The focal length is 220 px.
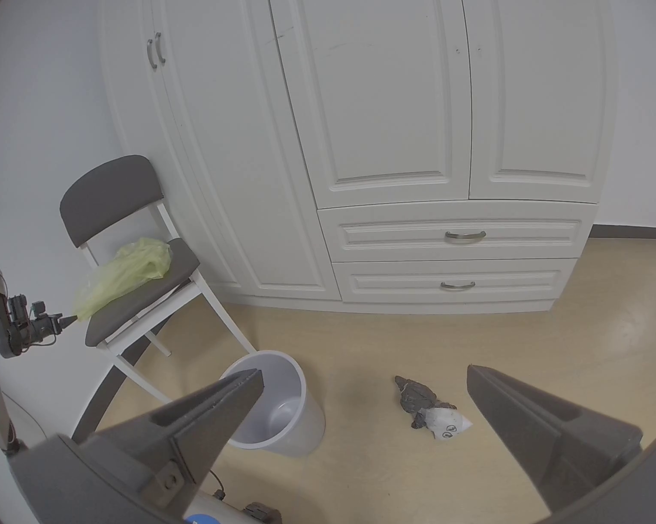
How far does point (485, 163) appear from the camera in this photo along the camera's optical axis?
0.399 meters

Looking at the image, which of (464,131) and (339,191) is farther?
(339,191)

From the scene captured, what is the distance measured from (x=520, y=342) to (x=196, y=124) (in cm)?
121.5

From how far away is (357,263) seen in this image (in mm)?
683

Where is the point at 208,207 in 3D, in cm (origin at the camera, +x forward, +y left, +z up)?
(72.0, 41.7, 18.5)

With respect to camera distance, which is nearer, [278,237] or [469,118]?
[469,118]

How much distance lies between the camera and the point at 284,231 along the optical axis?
2.258ft

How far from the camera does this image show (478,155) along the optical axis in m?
0.394

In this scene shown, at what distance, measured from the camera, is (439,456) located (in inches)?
15.25

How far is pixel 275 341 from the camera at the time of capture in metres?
0.835

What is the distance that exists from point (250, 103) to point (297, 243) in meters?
0.420

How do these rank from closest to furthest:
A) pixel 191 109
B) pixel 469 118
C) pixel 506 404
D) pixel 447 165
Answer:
pixel 506 404, pixel 469 118, pixel 447 165, pixel 191 109

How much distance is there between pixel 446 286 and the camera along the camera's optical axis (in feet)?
2.080

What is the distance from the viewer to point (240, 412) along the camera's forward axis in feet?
0.243

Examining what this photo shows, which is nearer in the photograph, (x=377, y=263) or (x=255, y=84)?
(x=255, y=84)

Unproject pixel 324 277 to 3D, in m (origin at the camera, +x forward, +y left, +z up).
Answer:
(0.765, 0.010, -0.054)

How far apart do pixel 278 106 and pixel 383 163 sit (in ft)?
0.942

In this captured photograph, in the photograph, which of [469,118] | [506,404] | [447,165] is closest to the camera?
[506,404]

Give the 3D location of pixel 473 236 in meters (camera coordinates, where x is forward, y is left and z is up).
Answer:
(0.498, -0.376, 0.068)

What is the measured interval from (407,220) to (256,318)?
76.2cm

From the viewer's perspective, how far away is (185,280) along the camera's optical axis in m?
0.551

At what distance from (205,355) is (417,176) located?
39.74 inches

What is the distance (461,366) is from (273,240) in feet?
2.346
